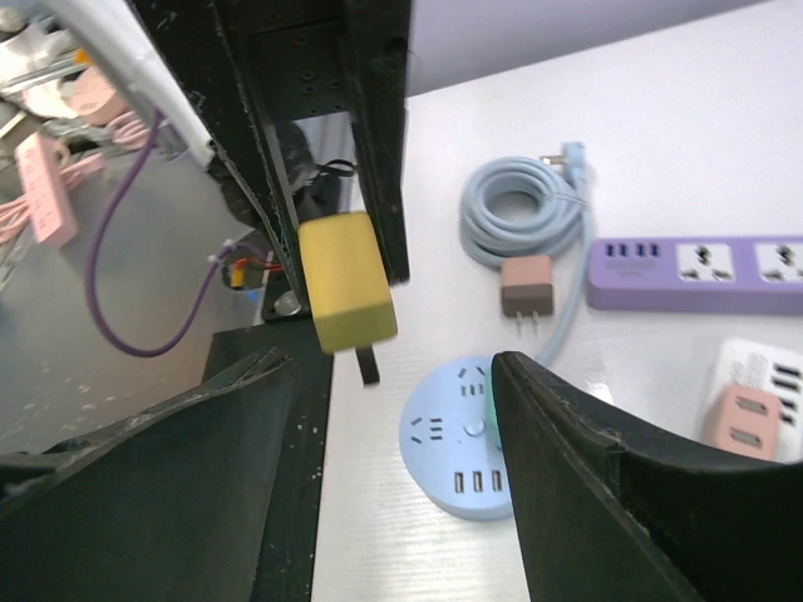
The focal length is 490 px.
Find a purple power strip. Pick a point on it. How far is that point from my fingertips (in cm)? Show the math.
Where the fingertips would meet: at (390, 358), depth ≈ 14.9 cm
Purple power strip: at (750, 275), depth ≈ 33.2 cm
Forward = object depth - fingertip depth = 33.2 - 14.9 = 18.3 cm
Right of the fingertips ≈ 24.3 cm
Down from the fingertips ≈ -3.3 cm
Straight-line distance = √(forward² + right² + down²) = √(18.3² + 24.3² + (-3.3)²) = 30.6 cm
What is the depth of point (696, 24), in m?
0.56
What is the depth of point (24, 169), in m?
0.75
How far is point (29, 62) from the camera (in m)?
1.15
